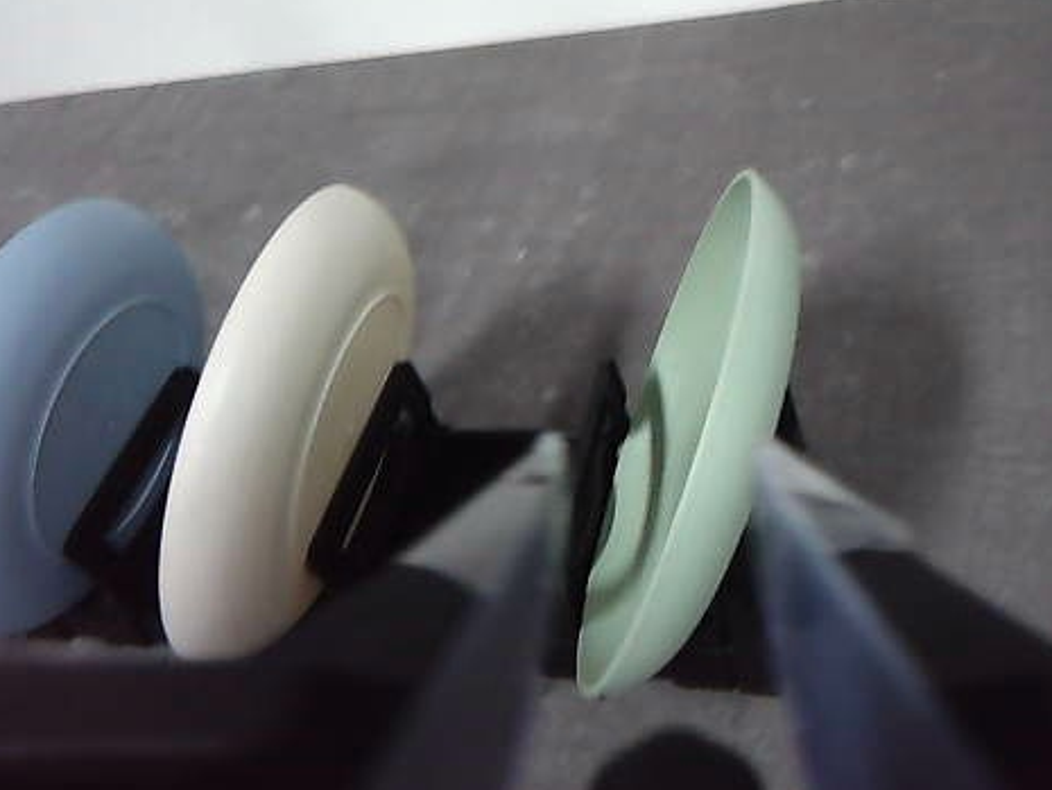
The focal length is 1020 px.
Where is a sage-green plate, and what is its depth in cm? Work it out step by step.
Pixel: (749, 304)
Endpoints: (624, 688), (771, 189)
Size in the image = √((771 − 624)² + (688 − 189)²) = 520 px
Physical size ≈ 16.5 cm
Distance from the camera = focal length × physical size ÷ size in the image = 1020 × 16.5 ÷ 520 = 32.4 cm
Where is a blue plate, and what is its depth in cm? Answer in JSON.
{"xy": [66, 333], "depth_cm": 42.1}
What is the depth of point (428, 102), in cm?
78.9
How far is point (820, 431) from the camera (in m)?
0.482
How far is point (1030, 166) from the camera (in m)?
0.576
